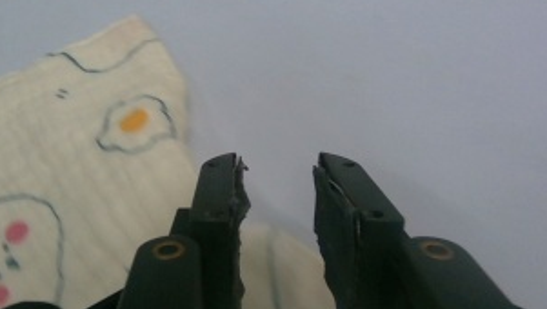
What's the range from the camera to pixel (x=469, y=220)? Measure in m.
roughly 0.137 meters

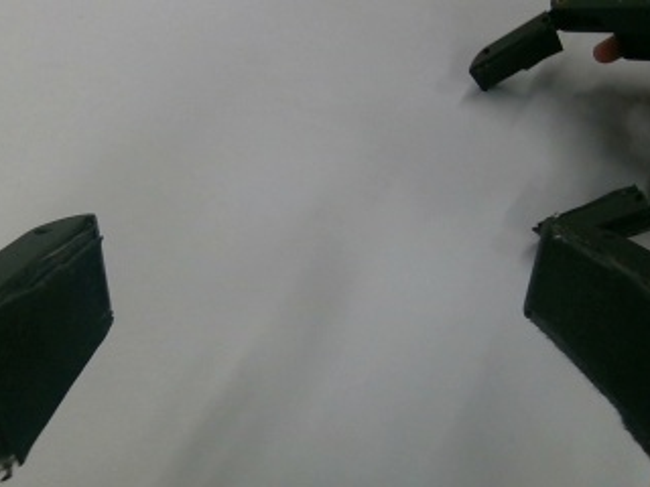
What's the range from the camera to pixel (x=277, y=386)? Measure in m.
roughly 0.174 meters

